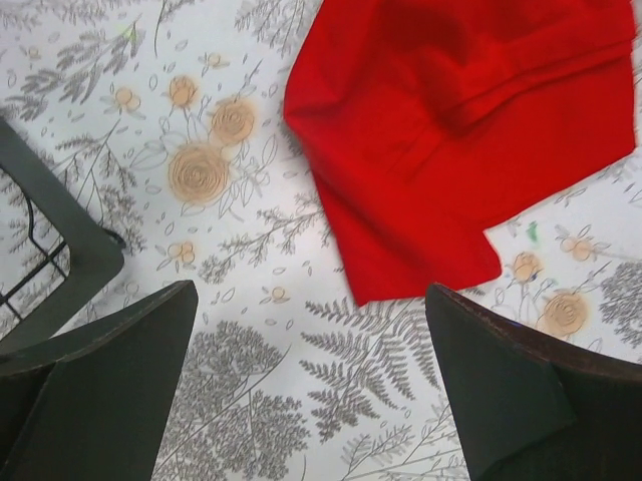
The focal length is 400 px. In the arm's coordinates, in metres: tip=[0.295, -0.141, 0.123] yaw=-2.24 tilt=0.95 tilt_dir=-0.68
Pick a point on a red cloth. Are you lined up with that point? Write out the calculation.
Red cloth: at (439, 115)
Going straight down, the gripper lands at: (308, 283)
Error right in the picture ≈ 0.076 m
Error up in the picture ≈ 0.099 m
Picture right, in the arm's axes = (cos(yaw), sin(yaw)) = (cos(-2.24), sin(-2.24)) = (-0.620, -0.784)
Picture up, in the arm's axes = (-sin(yaw), cos(yaw)) = (0.784, -0.620)
Move = error right × picture right + error up × picture up = 0.076 × (-0.620, -0.784) + 0.099 × (0.784, -0.620) = (0.030, -0.121) m
New position = tip + move = (0.295, -0.141) + (0.030, -0.121) = (0.325, -0.262) m
Distance to move = √(0.030² + (-0.121)²) = 0.125 m
Lined up (within 0.02 m)? 0.125 ≥ 0.02, so no
